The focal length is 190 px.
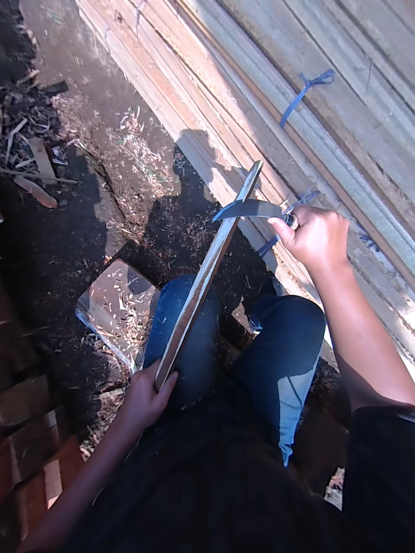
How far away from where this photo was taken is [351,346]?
0.273 m

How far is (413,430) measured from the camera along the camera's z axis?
0.714 feet

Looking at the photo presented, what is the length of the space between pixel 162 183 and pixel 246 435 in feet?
3.607

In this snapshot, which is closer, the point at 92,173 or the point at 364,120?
the point at 364,120

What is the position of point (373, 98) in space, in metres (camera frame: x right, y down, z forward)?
(0.447, -0.481, 0.508)

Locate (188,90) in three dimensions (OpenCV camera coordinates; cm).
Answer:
(-7.8, -74.6, 75.5)

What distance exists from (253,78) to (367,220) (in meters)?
0.554

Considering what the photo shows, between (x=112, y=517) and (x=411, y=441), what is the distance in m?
0.330

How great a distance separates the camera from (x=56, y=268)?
0.914 m

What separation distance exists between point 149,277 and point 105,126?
92.9 cm

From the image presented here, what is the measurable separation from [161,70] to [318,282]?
1.087 meters

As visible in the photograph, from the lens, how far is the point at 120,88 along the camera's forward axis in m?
1.049

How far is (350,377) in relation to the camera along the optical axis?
283mm

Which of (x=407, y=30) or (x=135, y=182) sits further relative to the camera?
(x=135, y=182)

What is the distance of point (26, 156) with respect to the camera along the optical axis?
0.921 metres

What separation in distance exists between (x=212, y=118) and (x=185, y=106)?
0.594 feet

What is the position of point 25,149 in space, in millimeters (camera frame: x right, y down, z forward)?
(-884, -618, 915)

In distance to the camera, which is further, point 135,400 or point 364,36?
point 364,36

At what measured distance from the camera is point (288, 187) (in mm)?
620

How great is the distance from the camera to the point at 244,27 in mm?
552

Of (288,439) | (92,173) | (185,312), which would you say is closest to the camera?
(185,312)

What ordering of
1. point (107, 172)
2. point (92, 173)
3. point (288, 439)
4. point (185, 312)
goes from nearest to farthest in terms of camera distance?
point (185, 312) < point (288, 439) < point (92, 173) < point (107, 172)

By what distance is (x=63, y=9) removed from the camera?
1.063 metres
